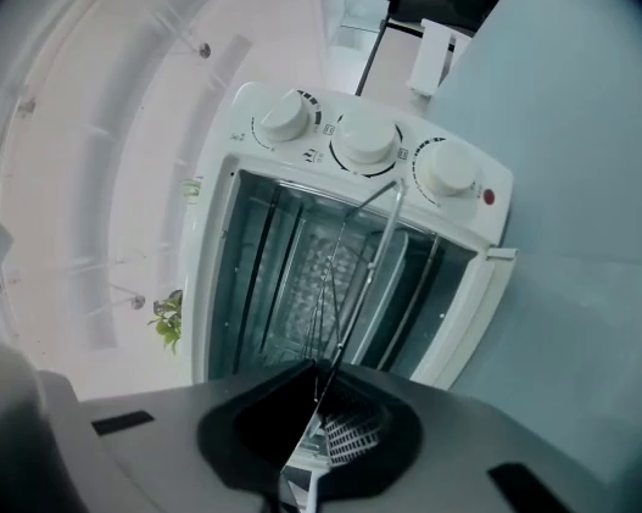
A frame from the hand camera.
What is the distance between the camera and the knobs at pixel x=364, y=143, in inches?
4.3 inches.
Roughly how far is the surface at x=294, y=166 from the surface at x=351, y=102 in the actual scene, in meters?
0.064 meters.
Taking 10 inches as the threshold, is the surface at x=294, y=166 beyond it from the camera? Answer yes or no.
No.
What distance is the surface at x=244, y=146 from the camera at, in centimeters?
12.4 centimeters.
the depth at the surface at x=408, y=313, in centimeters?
18.8 centimeters.
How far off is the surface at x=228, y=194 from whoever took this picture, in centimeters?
13.7 centimeters.
